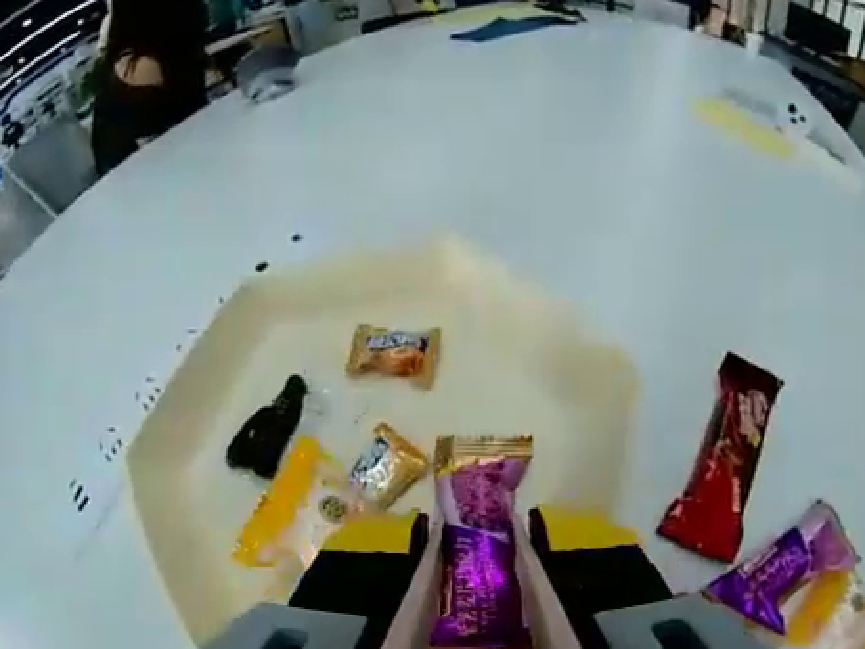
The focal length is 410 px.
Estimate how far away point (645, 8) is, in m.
3.222
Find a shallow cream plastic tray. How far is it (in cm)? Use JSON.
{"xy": [209, 425], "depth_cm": 16.0}
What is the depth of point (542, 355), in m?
0.173
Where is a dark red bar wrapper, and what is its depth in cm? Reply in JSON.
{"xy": [720, 456], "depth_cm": 13.9}
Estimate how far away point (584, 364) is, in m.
0.161
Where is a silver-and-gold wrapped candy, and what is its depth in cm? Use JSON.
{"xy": [387, 466], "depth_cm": 14.9}
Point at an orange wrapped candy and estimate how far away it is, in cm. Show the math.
Location: (397, 355)
Opposite edges: (352, 345), (437, 359)
Apparent span = √((437 − 352)² + (359 − 345)²) = 86 px
Physical span ≈ 4.1 cm
Distance from the camera = focal length × physical span / apparent span = 410 × 4.1 / 86 = 19.5 cm
